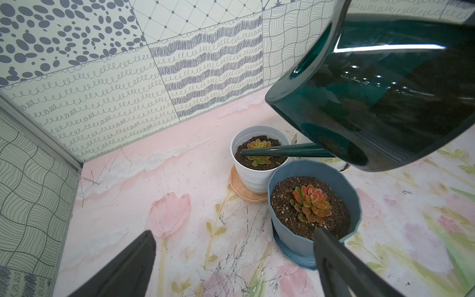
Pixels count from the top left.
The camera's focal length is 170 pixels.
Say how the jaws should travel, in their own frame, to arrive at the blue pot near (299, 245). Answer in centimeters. In gripper coordinates, the offset from the fingertips to the blue pot near (299, 245) is 9.7 centimeters right, 15.0 centimeters down and 9.5 centimeters forward.
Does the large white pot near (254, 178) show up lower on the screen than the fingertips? No.
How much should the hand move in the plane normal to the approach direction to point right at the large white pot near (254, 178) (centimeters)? To center the large white pot near (254, 178) on the tool axis, the gripper moves 4.1 centimeters right and 11.9 centimeters down.
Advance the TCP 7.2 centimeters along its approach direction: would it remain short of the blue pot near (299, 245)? yes
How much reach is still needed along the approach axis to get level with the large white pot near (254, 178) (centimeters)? 20.6 centimeters along the approach axis.
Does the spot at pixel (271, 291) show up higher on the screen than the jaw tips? No.
